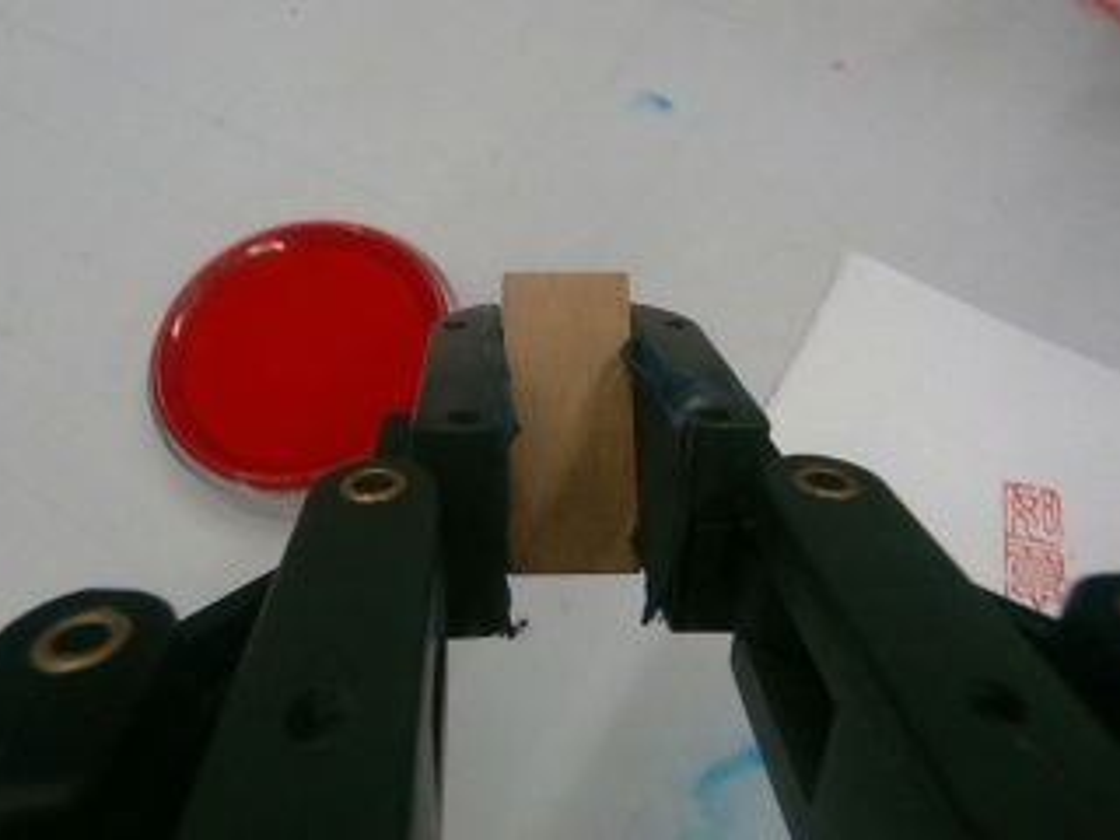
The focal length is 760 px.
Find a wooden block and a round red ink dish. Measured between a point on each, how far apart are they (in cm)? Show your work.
Wooden block: pixel (565, 309), depth: about 9.9 cm
Round red ink dish: pixel (288, 355), depth: about 19.1 cm
Offset across the image: about 6.4 cm
Depth offset = 19.1 - 9.9 = 9.2 cm
Straight-line distance = sqrt(offset across the image^2 + depth offset^2) = sqrt(6.4^2 + 9.2^2) = 11.2 cm
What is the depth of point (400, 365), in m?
0.188
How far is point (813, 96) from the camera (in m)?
0.234
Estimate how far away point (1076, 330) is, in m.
0.198
